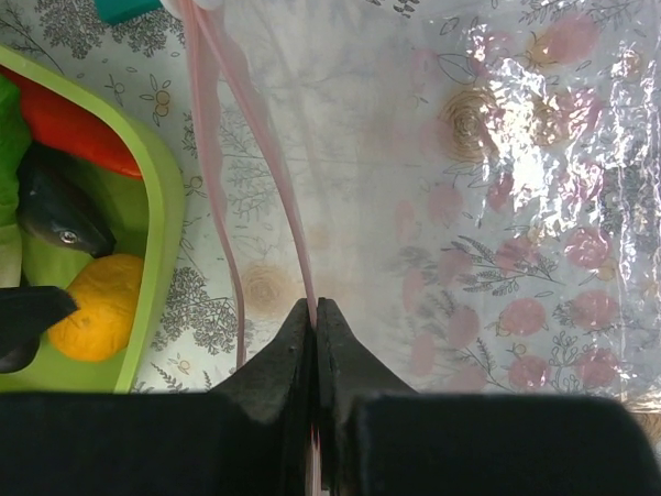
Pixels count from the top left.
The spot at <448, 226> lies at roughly 300 mm from the camera.
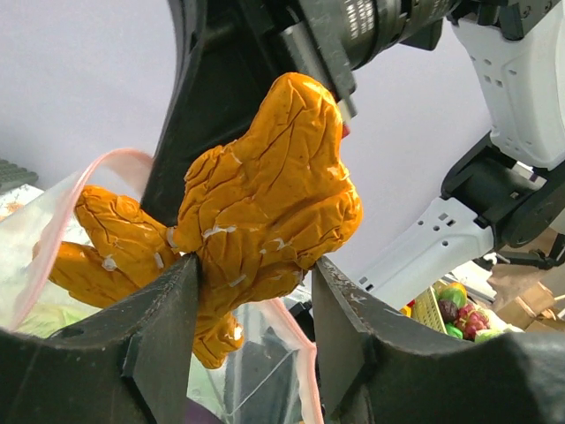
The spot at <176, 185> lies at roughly 155 mm from the camera.
